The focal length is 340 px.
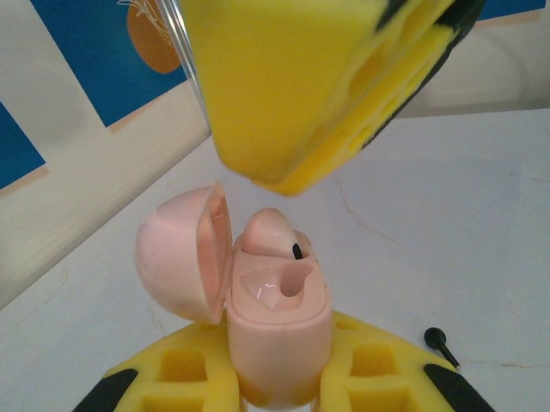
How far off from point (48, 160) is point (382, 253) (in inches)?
20.69

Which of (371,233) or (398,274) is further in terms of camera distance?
(371,233)

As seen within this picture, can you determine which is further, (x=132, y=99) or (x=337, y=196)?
(x=132, y=99)

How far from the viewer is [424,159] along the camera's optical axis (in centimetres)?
47.5

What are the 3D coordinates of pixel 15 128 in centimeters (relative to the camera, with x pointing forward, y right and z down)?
(49.8, -38.8, -11.5)

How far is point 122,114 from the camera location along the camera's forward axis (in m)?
0.645

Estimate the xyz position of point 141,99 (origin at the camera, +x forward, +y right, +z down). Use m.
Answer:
(0.682, -0.272, -0.216)

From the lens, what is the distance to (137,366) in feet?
0.209

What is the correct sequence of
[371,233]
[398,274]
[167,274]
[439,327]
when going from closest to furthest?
1. [167,274]
2. [439,327]
3. [398,274]
4. [371,233]

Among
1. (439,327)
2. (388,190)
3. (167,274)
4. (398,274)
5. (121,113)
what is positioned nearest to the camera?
(167,274)

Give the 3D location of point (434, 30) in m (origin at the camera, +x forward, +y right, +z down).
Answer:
(0.085, 0.040, -0.045)

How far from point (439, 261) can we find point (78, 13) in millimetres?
674

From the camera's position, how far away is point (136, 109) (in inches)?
26.40

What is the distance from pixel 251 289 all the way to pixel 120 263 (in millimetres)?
464

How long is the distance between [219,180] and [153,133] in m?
0.222

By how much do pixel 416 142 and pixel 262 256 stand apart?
0.507m

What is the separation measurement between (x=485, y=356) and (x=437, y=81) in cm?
49.9

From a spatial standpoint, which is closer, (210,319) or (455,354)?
(210,319)

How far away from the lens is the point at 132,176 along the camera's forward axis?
2.184ft

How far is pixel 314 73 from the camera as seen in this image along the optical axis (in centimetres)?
5.2

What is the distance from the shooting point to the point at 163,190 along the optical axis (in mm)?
628

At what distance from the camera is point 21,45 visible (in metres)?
0.505

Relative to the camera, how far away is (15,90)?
1.632 ft
